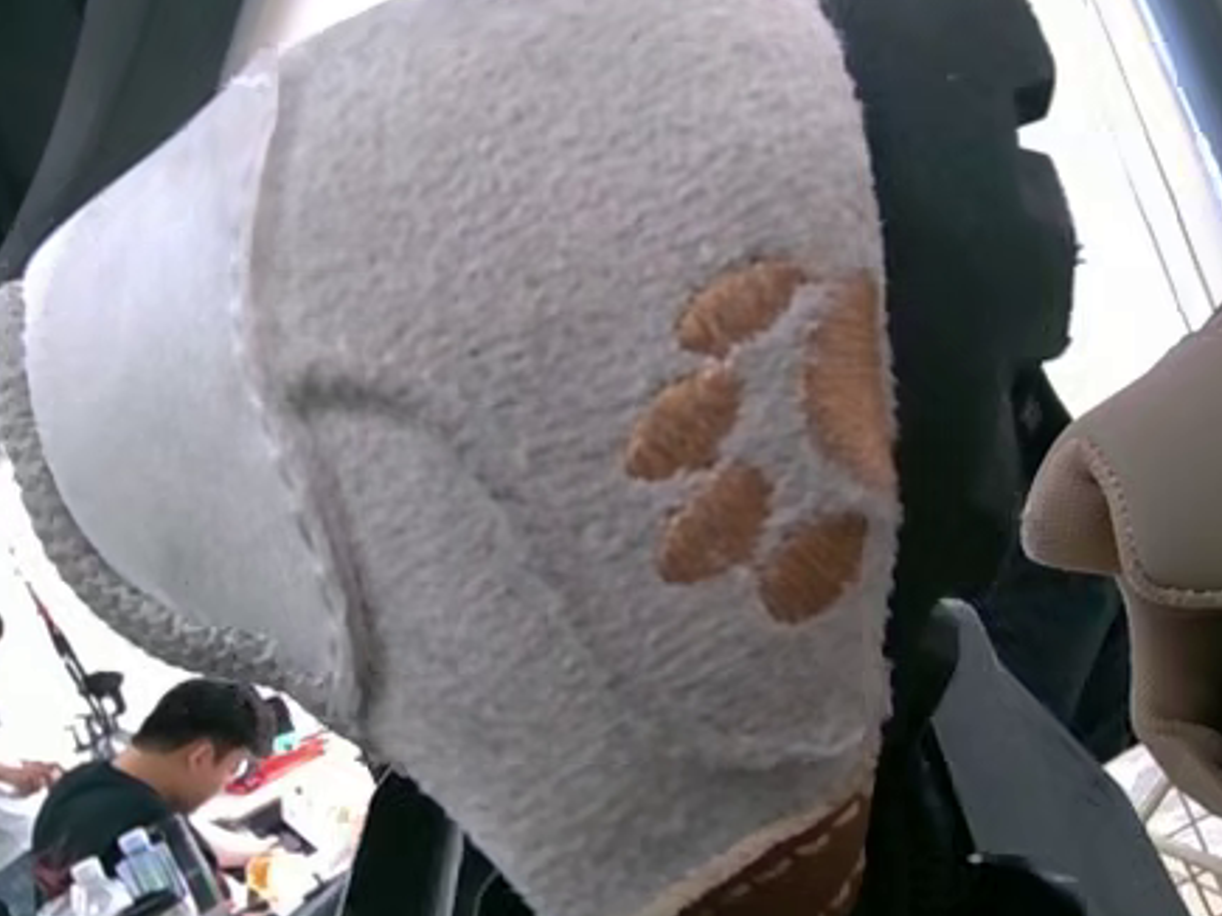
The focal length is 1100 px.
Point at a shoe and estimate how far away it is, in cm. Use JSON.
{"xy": [557, 425], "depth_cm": 5.7}
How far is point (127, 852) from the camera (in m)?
1.358
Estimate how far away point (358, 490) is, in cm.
5.8
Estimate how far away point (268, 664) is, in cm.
6.5
